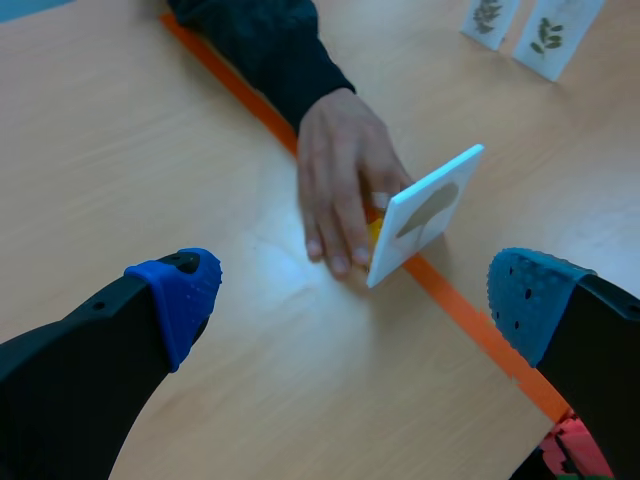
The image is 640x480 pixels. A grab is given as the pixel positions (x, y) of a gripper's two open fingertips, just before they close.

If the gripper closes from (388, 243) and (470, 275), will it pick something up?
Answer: No

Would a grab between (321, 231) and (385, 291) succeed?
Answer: No

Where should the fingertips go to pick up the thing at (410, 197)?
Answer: [[394, 179], [456, 231]]

